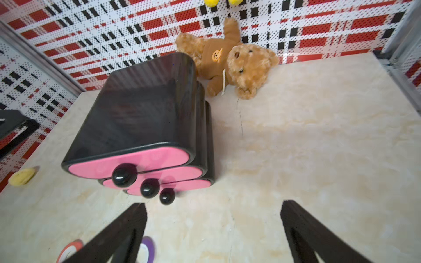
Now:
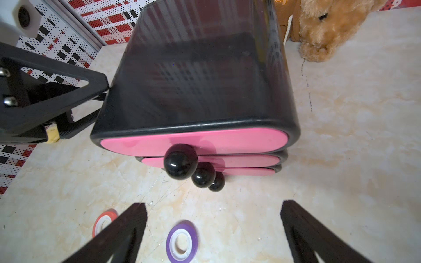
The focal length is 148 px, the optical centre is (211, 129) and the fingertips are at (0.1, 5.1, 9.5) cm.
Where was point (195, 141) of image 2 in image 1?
[133, 160]
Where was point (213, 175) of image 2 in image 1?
[157, 188]
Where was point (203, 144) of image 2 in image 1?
[138, 162]
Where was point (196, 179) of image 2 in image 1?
[143, 192]
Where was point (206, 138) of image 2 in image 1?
[138, 157]
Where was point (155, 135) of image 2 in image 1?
[107, 158]
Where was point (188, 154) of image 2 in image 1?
[129, 169]
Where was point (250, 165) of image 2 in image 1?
[185, 178]
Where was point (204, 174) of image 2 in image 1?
[150, 187]
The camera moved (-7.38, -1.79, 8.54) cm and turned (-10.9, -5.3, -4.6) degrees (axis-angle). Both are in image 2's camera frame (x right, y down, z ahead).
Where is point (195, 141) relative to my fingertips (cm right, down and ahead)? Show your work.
In image 1: (133, 160)
Lens distortion: small
Without the rotation = (133, 160) rotated by (10.9, 5.3, 4.6) degrees = (150, 125)
Shift in x = 150 - 195 = -45 px
Pixels from centre = 150 - 211 = -61 px
Depth = (focal length · move right - pixels from centre · move ahead) / shift = (148 · (-7.38) - (-61) · 8.54) / (-45) = (-1092.24 - (-520.94)) / (-45) = -571.3 / (-45) = 12.7 cm
Right of the camera = (x - centre x) · depth / focal length = (195 - 211) · 12.7 / 148 = -1.4 cm
Down from the camera = (y - centre y) · depth / focal length = (141 - 129) · 12.7 / 148 = 1.0 cm
Offset = (right, down, depth) - fingertips = (-1.4, 1.0, 12.7) - (0.1, 5.1, 9.5) = (-1.5, -4.1, 3.2) cm
Is that point where the fingertips would close? no
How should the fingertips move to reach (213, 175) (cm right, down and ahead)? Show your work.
In image 1: (157, 188)
Lens distortion: small
Without the rotation = (157, 188) rotated by (10.9, 5.3, 4.6) degrees = (171, 153)
Shift in x = 171 - 213 = -42 px
Pixels from centre = 171 - 211 = -40 px
Depth = (focal length · move right - pixels from centre · move ahead) / shift = (148 · (-7.38) - (-40) · 8.54) / (-42) = (-1092.24 - (-341.6)) / (-42) = -750.64 / (-42) = 17.9 cm
Right of the camera ≈ 0.2 cm
Down from the camera ≈ 5.2 cm
Offset = (right, down, depth) - fingertips = (0.2, 5.2, 17.9) - (0.1, 5.1, 9.5) = (0.1, 0.1, 8.4) cm
Is that point where the fingertips would close? no
